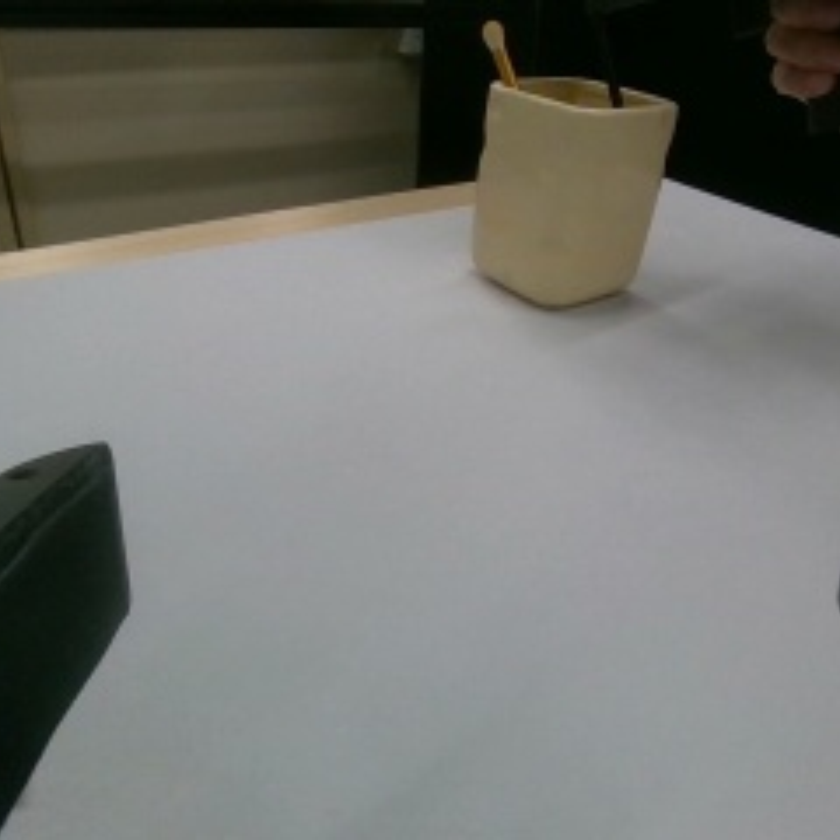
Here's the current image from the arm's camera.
Where along the depth axis is the beige cup, counting from the camera? [cm] Answer: 39.0 cm.
To pick up the beige cup, how wide is it across? [cm] Answer: 9.7 cm.
